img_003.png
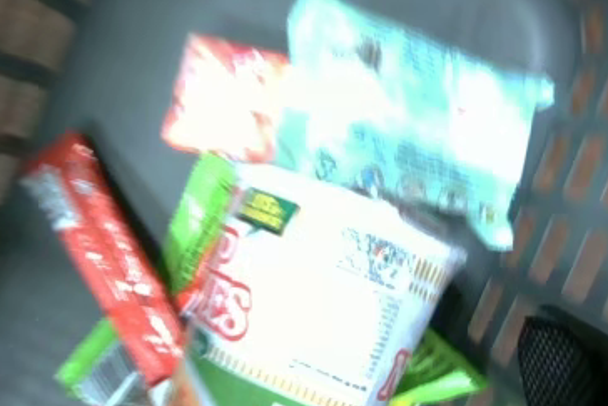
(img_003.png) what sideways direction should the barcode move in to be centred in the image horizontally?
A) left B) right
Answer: B)
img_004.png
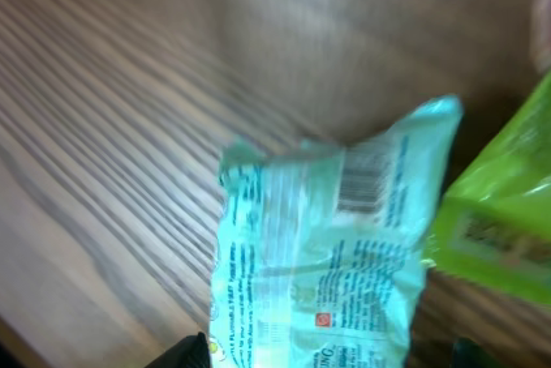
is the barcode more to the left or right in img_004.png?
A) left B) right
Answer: B)
